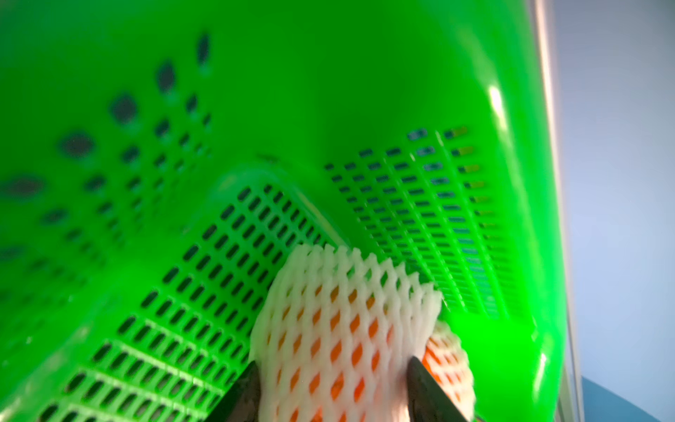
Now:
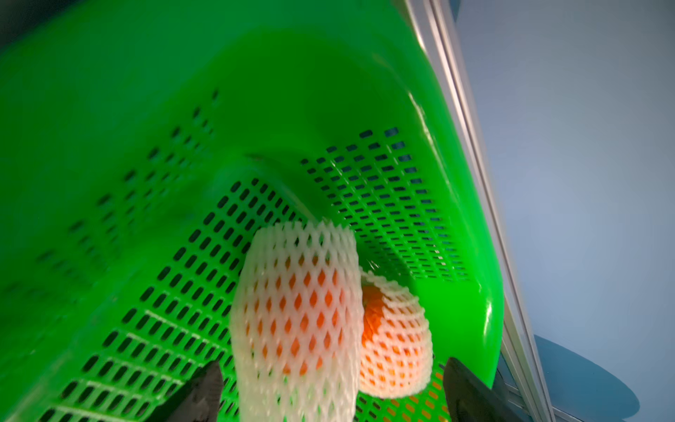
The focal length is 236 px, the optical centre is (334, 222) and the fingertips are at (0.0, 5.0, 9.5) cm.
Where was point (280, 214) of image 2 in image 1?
[295, 229]
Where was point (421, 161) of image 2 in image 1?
[489, 175]
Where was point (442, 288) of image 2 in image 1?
[485, 327]
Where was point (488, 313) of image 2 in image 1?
[542, 363]
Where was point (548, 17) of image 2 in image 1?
out of view
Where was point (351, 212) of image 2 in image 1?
[381, 230]
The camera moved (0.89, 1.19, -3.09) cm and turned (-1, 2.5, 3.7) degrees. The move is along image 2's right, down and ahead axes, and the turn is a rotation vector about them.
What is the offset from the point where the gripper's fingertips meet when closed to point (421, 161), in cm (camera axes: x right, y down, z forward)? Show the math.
Same point in image 1: (489, 175)
Lens distortion: small
With the camera's turn undone = (489, 175) rotated by (1, -2.5, -3.7) degrees = (472, 163)
Disparity in x = 472 - 421 = 51 px
Pixels from centre = 472 - 334 = 138 px
Depth = (focal length · move right - pixels from centre · move ahead) / disparity = (236 · 0.89 - 138 · (-3.09)) / 51 = (210.04 - (-426.42)) / 51 = 636.46 / 51 = 12.5 cm
Right of the camera ≈ 4.7 cm
Down from the camera ≈ -3.0 cm
Offset = (right, down, depth) - fingertips = (4.7, -3.0, 12.5) - (0.0, 5.0, 9.5) = (4.7, -8.0, 3.0) cm
Would closing now pinch that exact spot? no
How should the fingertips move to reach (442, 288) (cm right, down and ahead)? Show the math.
Same point in image 1: (485, 327)
Lens distortion: small
With the camera's turn undone = (485, 327) rotated by (1, -2.5, -3.7) degrees = (476, 310)
Disparity in x = 476 - 442 = 34 px
Pixels from centre = 476 - 334 = 142 px
Depth = (focal length · move right - pixels from centre · move ahead) / disparity = (236 · 0.89 - 142 · (-3.09)) / 34 = (210.04 - (-438.78)) / 34 = 648.82 / 34 = 19.1 cm
Right of the camera ≈ 8.8 cm
Down from the camera ≈ 5.0 cm
Offset = (right, down, depth) - fingertips = (8.8, 5.0, 19.1) - (0.0, 5.0, 9.5) = (8.8, 0.0, 9.6) cm
Would closing now pinch that exact spot? no
